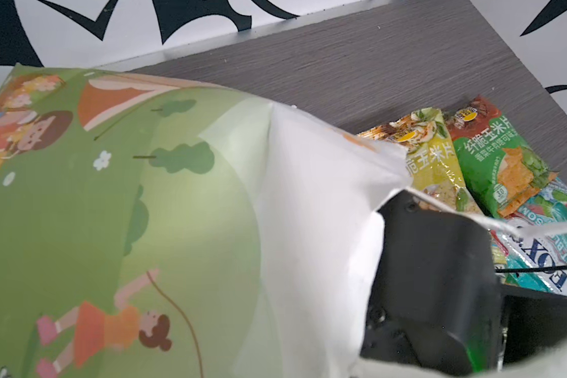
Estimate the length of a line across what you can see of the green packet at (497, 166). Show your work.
Physical span ≈ 12.4 cm
Opposite edges: (452, 116), (527, 199)
Span in the image = √((527 - 452)² + (199 - 116)²) = 112 px
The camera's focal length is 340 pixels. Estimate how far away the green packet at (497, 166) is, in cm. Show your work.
Depth = focal length · physical span / span in the image = 340 · 12.4 / 112 = 37.6 cm
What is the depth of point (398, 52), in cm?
48.1
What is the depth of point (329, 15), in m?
0.500
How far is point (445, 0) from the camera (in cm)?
55.6
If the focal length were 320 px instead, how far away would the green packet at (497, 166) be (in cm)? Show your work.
Depth = focal length · physical span / span in the image = 320 · 12.4 / 112 = 35.4 cm
